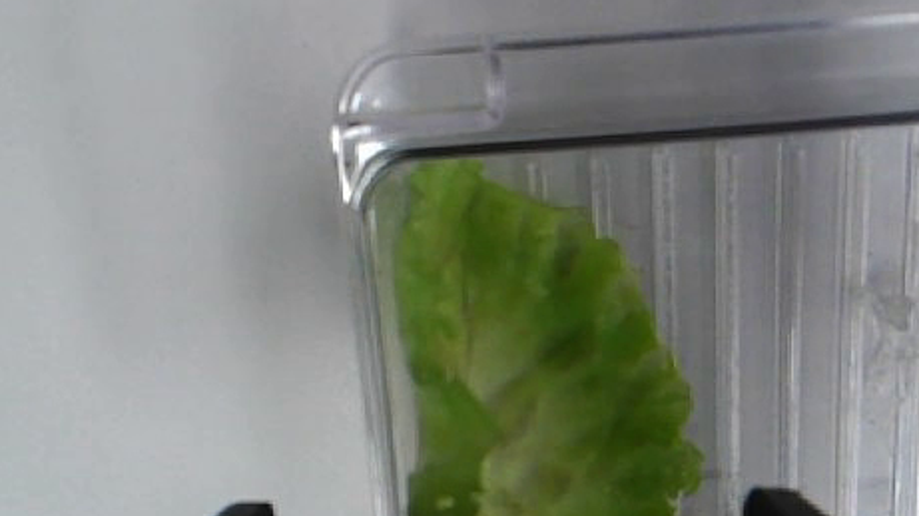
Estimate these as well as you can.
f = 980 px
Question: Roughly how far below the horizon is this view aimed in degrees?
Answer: 77 degrees

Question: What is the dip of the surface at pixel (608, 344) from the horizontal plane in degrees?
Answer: 0 degrees

